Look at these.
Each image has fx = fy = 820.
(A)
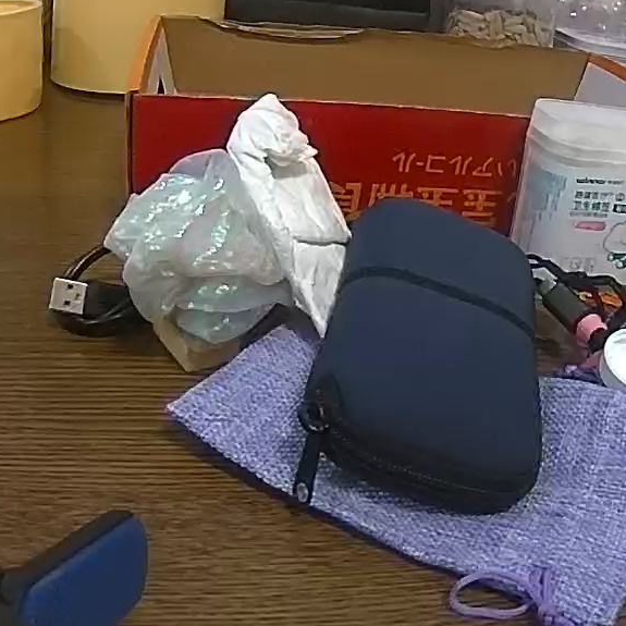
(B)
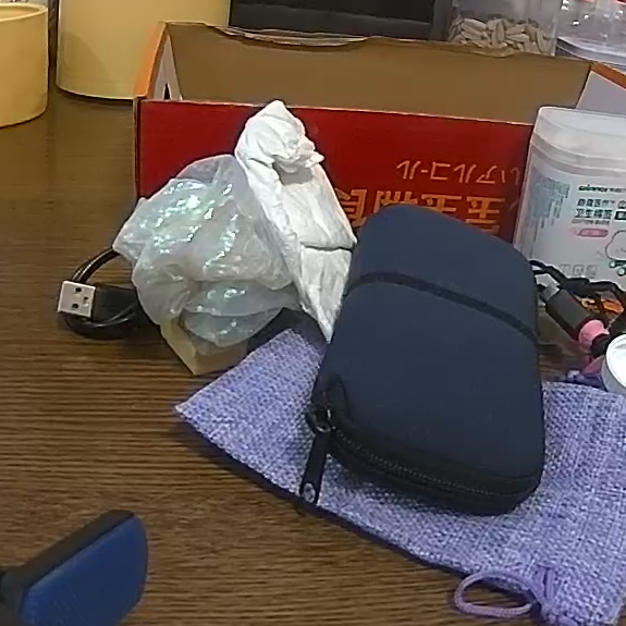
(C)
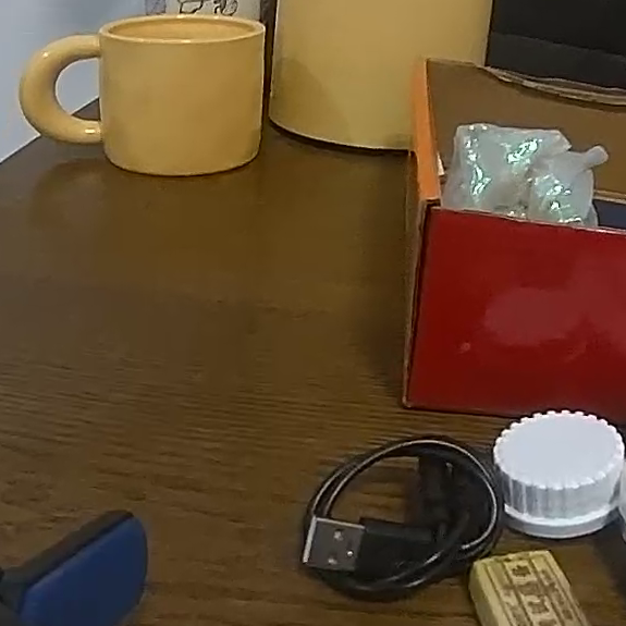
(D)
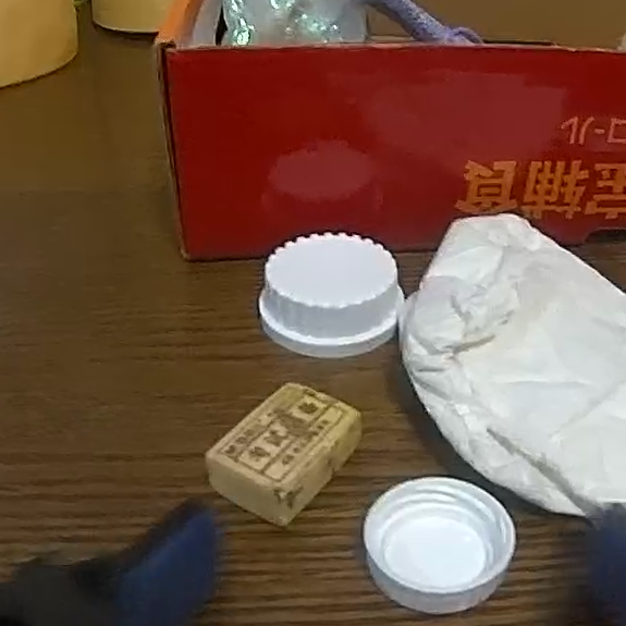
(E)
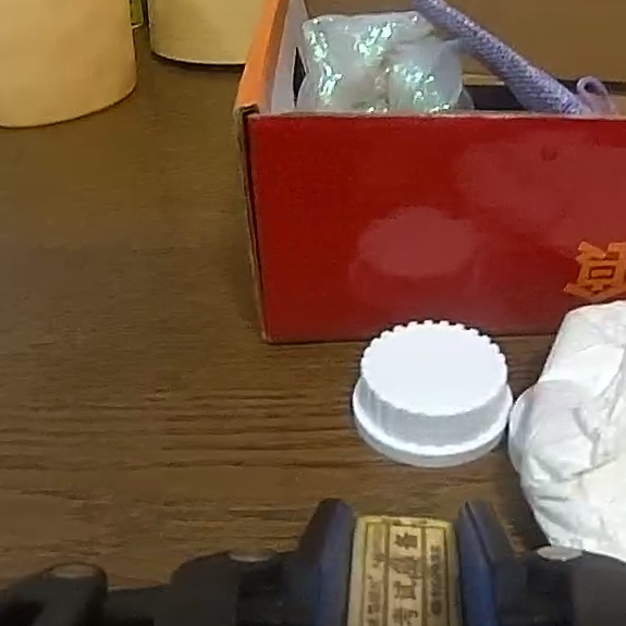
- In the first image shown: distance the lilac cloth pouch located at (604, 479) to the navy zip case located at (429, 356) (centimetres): 6.5
